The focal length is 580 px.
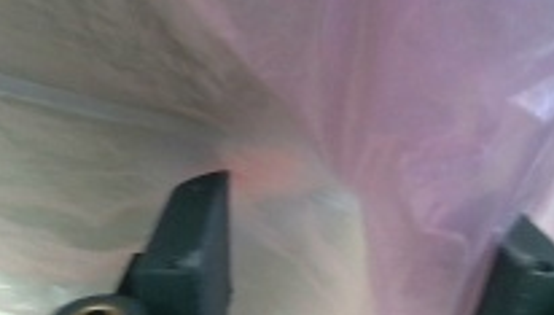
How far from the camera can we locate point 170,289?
0.075 m

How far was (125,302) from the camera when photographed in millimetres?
73

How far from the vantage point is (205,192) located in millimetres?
105

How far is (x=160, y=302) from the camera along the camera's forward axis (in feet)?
0.246

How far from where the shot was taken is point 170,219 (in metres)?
0.091

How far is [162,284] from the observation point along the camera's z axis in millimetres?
75
